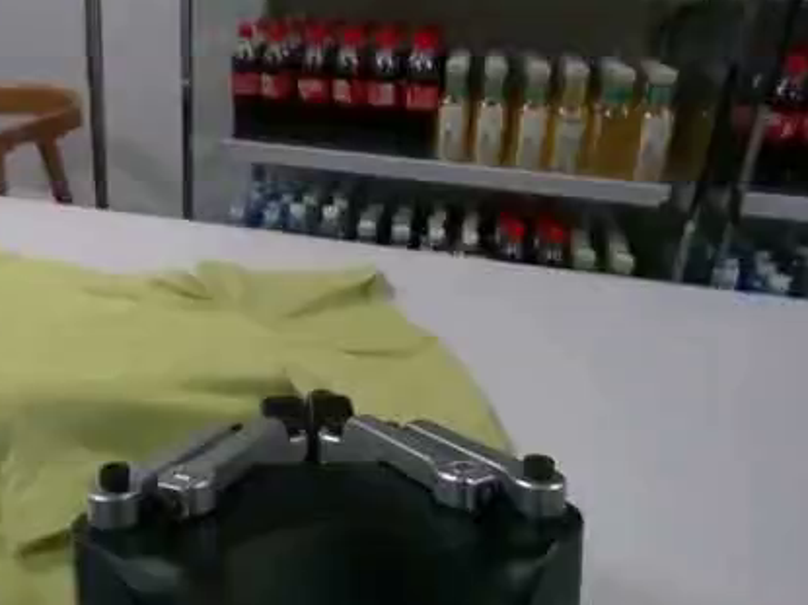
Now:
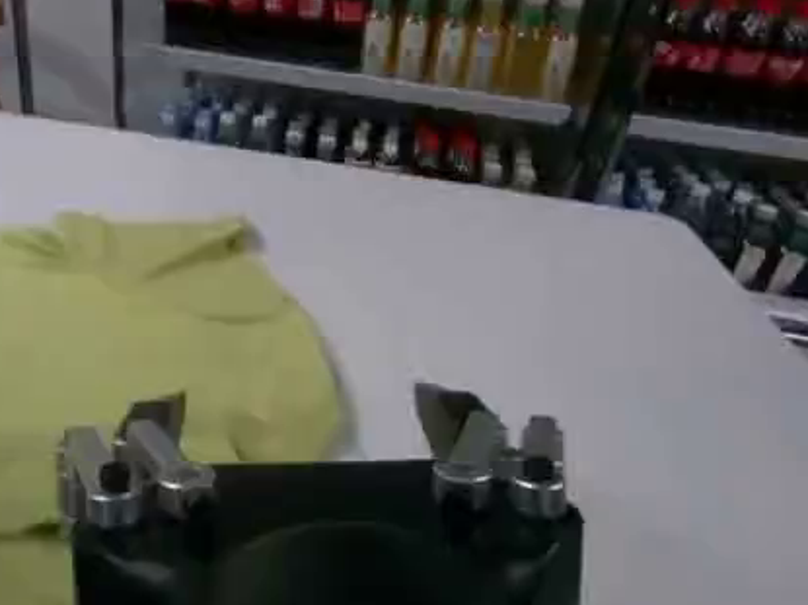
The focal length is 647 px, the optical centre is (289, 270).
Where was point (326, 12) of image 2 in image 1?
[397, 100]
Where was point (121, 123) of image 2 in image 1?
[189, 216]
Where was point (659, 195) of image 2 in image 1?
[784, 280]
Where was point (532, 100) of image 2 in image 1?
[625, 180]
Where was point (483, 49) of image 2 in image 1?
[567, 130]
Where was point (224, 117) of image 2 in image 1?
[294, 209]
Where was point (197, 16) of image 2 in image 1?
[266, 110]
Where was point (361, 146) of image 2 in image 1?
[438, 235]
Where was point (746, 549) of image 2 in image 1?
out of view
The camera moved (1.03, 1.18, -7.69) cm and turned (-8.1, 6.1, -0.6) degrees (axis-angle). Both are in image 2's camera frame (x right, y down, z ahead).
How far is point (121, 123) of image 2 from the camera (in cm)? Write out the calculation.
In image 1: (189, 216)
Lens distortion: small
Corrected for the turn = (189, 216) rotated by (8.1, -6.1, 0.6) degrees = (115, 118)
Shift in x = 115 - 121 = -6 px, too small to triangulate
Depth ≈ 137.5 cm
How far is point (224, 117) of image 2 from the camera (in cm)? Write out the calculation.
In image 1: (294, 209)
Lens distortion: small
Corrected for the turn = (294, 209) rotated by (8.1, -6.1, 0.6) degrees = (225, 114)
Shift in y = 114 - 117 = -3 px, too small to triangulate
Depth ≈ 143.2 cm
